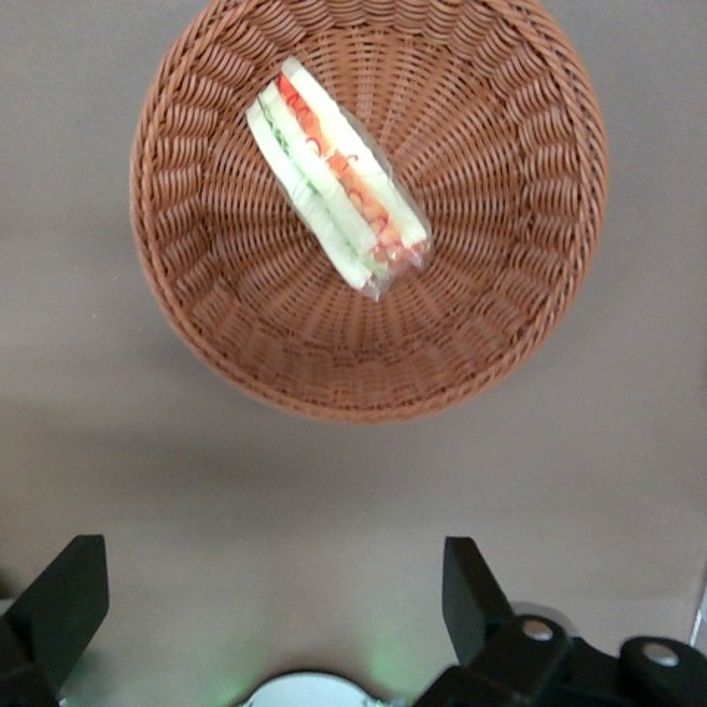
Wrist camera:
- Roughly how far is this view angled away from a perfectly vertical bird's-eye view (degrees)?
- 24 degrees
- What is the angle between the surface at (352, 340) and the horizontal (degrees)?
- 3 degrees
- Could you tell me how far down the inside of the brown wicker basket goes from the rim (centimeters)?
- 4.5 cm
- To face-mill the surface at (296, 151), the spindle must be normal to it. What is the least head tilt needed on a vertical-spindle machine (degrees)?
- 49 degrees
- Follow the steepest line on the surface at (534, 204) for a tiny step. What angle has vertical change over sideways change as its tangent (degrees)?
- 57 degrees
